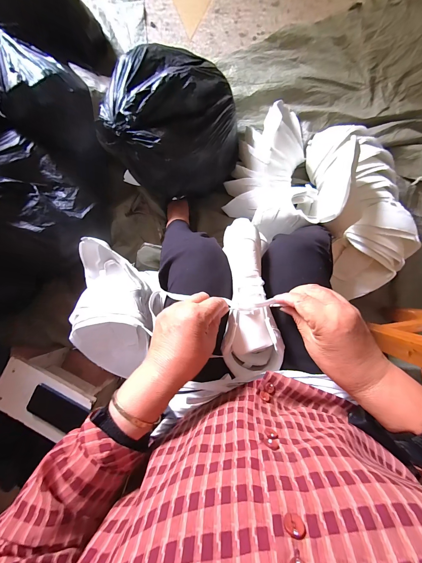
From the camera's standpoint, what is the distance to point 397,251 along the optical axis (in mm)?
650

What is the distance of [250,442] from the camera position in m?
0.225

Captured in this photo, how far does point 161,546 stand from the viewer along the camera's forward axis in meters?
0.153

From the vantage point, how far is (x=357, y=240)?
2.117ft

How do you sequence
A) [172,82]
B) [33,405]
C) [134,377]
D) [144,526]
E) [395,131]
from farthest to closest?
[395,131], [33,405], [172,82], [134,377], [144,526]

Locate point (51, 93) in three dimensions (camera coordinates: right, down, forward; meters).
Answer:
(-0.402, -0.472, 0.594)

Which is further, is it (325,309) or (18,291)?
(18,291)

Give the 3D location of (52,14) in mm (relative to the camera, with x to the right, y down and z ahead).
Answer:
(-479, -807, 716)

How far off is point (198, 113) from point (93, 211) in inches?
16.16

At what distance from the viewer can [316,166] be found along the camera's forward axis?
0.727 m

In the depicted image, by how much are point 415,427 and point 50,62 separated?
1.023 metres

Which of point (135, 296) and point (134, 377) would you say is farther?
point (135, 296)

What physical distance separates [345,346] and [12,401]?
32.12 inches

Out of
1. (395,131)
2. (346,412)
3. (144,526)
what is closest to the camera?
(144,526)

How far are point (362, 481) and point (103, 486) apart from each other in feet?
0.773

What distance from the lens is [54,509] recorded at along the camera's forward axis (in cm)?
21.3

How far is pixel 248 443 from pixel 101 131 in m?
0.782

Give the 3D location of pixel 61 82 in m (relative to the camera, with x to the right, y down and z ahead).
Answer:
(-0.377, -0.501, 0.597)

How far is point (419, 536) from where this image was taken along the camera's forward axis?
0.143m

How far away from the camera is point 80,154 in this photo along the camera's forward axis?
66.7 centimetres

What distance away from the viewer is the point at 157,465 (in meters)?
0.234

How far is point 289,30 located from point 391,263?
0.863m

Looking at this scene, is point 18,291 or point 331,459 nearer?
point 331,459
